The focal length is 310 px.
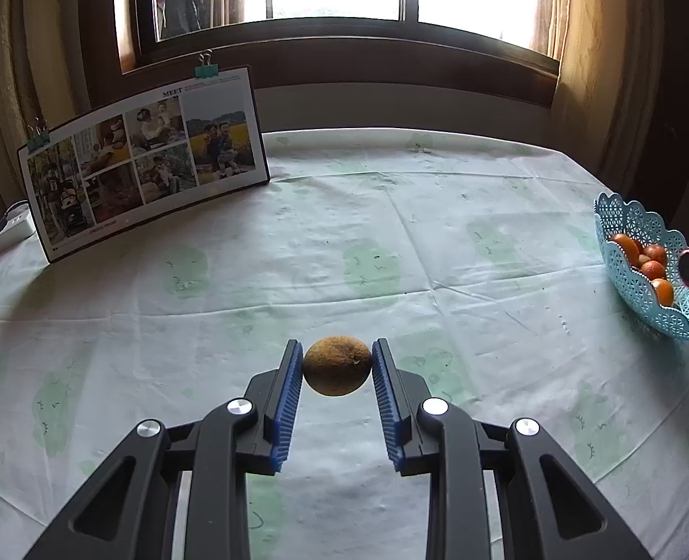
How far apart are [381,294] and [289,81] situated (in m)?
0.60

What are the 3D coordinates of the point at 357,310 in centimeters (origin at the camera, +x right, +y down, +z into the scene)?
(0.9, 2.1, 20.9)

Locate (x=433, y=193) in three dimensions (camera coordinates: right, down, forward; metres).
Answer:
(0.100, -0.096, 0.326)

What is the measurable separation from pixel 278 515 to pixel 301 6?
947 millimetres

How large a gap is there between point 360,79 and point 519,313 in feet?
2.07

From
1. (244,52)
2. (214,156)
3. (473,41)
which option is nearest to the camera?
(214,156)

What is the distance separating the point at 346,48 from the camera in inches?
21.49

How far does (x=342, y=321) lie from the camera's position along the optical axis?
0.662ft

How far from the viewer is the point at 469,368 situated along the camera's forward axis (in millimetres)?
176

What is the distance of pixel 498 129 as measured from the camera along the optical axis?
0.72 metres

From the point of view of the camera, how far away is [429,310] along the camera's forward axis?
0.21 meters

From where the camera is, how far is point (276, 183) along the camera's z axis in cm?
33.5

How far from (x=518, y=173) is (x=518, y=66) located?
1.730ft

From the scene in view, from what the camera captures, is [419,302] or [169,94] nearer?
[419,302]

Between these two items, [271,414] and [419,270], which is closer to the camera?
[271,414]

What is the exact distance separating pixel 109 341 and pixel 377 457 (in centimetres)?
19.9

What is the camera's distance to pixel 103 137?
0.22 meters

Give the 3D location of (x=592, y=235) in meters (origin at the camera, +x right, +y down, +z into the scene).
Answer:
(0.306, -0.051, 0.285)

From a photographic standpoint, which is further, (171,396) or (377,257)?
(377,257)

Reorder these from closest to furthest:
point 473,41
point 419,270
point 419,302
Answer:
point 419,302 < point 419,270 < point 473,41

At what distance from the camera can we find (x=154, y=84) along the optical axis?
50.2 centimetres

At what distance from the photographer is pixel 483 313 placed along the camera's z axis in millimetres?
207

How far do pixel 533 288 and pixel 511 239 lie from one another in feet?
0.22
